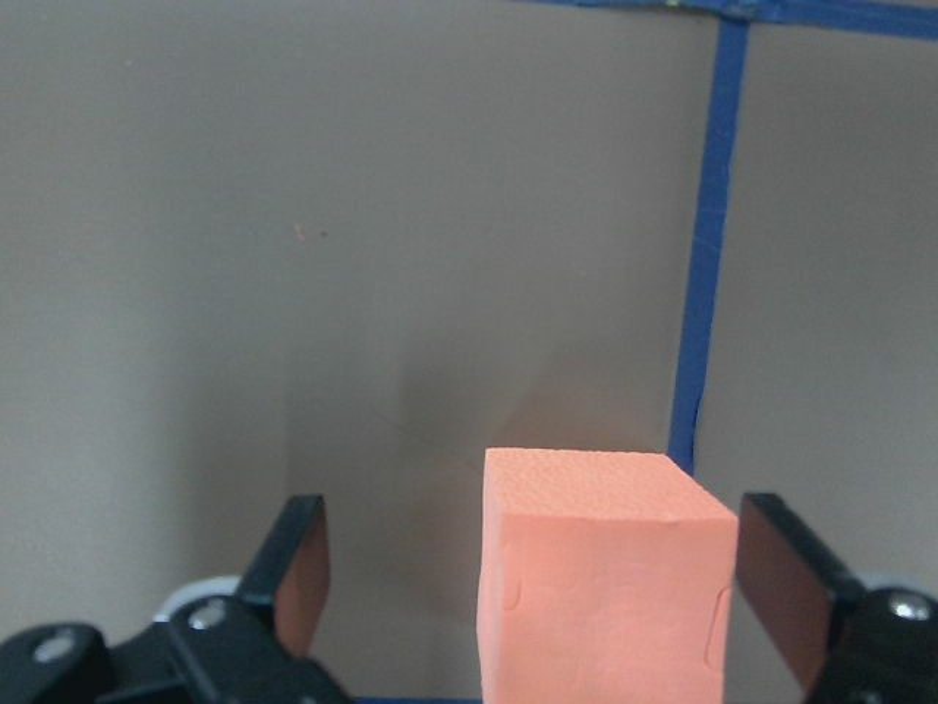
**Which way and how far, horizontally and vertically, to line the fingers up with the orange block seen at (x=610, y=550), in cm? Roughly is fine. Write numbers in words.**
two centimetres to the right; one centimetre down

**In gripper-forward terms, how far away is the orange block seen at (x=610, y=550) from the tips, in cm? Roughly is fine. Write numbers in words.**
one centimetre

